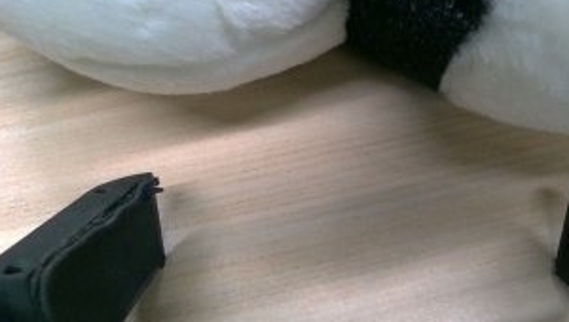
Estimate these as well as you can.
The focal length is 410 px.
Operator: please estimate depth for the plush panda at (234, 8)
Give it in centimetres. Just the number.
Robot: 6.7
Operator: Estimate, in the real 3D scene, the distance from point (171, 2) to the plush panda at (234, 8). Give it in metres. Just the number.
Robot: 0.009
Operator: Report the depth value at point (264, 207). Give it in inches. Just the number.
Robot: 4.1
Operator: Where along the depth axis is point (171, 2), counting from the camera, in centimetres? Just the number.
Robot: 6.5
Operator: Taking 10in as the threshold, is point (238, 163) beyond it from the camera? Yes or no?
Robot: No.
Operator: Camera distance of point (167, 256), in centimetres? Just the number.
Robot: 10.3
